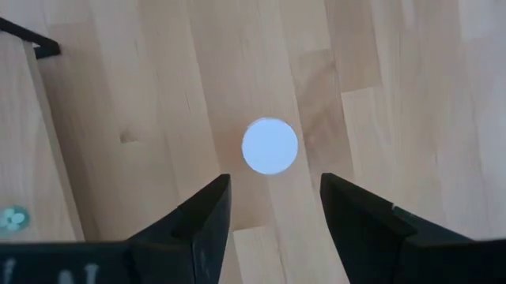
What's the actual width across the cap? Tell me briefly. About 4.5 cm across.
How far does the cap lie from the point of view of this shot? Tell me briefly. Around 20.2 cm.
